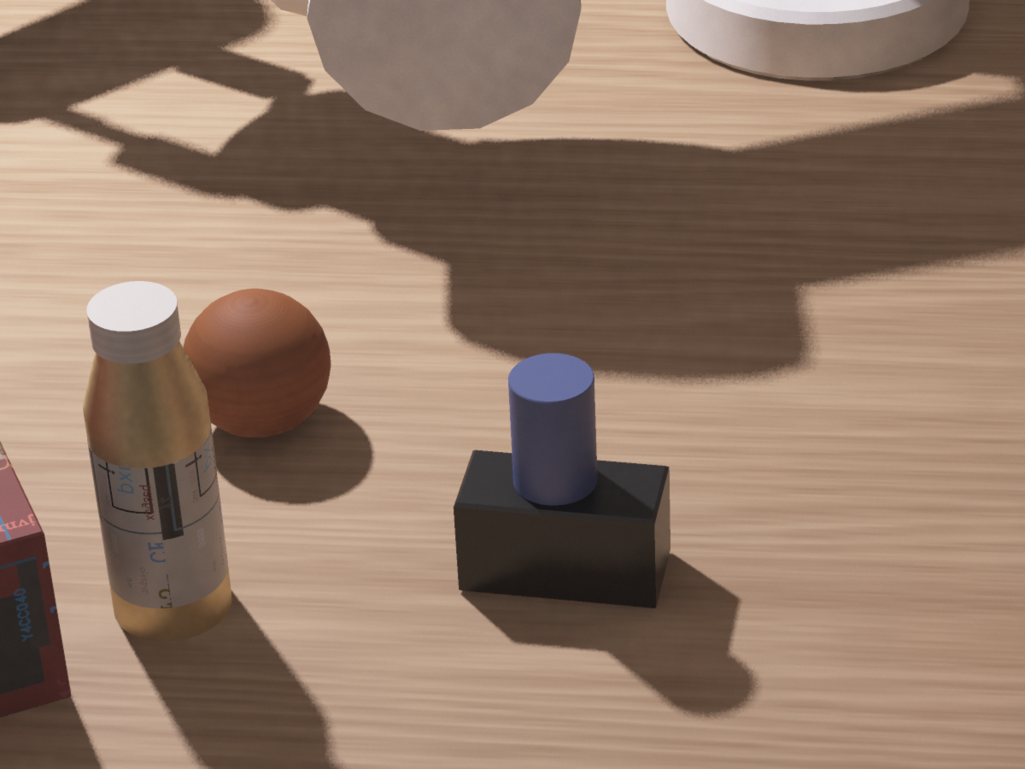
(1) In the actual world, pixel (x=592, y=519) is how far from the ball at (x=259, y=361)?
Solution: roughly 15.3 cm
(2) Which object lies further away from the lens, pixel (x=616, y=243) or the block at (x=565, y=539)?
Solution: pixel (x=616, y=243)
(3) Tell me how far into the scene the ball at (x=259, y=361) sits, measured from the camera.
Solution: roughly 111.5 cm
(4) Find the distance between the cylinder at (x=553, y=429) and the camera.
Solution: roughly 102.5 cm
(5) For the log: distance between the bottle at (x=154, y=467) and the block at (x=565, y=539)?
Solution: roughly 14.6 cm
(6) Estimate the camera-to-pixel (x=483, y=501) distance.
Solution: roughly 104.8 cm
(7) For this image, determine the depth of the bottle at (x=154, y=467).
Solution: roughly 101.1 cm
